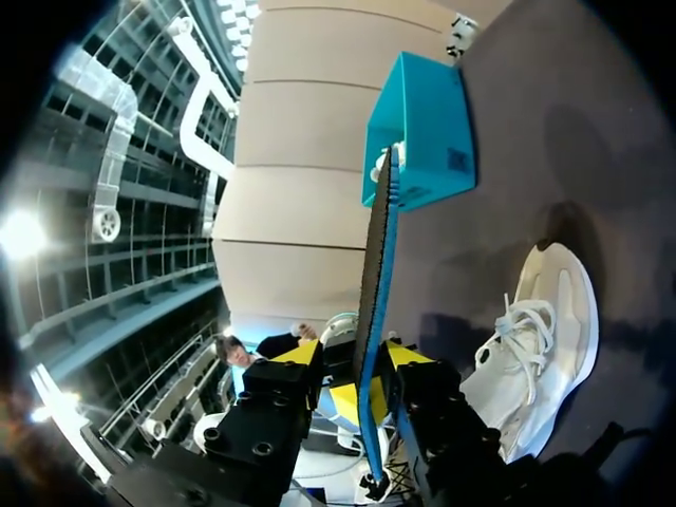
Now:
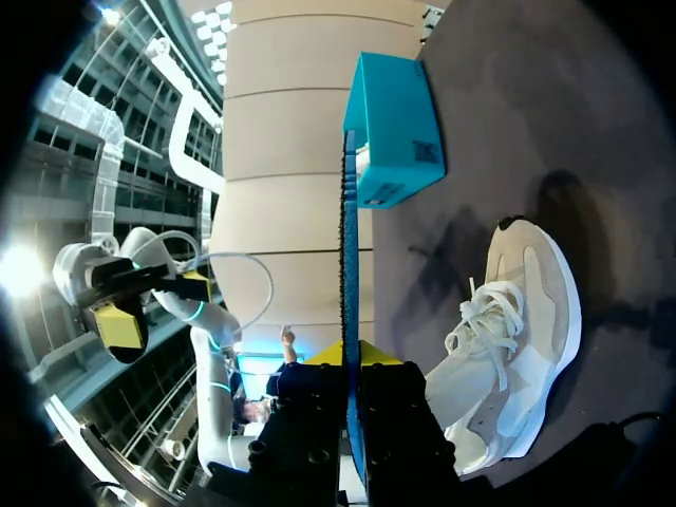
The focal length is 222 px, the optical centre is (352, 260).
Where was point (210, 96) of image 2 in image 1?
[227, 80]
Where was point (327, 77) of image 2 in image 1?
[351, 73]
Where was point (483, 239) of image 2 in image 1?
[511, 255]
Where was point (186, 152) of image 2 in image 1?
[197, 134]
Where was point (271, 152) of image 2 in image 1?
[286, 142]
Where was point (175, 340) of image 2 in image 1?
[167, 320]
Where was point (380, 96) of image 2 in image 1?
[420, 99]
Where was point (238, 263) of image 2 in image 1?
[240, 250]
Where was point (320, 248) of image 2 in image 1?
[328, 244]
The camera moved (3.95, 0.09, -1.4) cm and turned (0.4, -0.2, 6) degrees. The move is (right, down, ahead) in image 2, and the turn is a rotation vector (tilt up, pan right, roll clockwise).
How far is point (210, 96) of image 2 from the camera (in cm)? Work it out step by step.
Match in image 1: (227, 80)
Lens distortion: too large to triangulate
Depth by eye ≈ 397.4 cm
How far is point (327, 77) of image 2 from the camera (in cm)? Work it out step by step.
Match in image 1: (351, 73)
Lens distortion: too large to triangulate
Depth by eye ≈ 142.1 cm
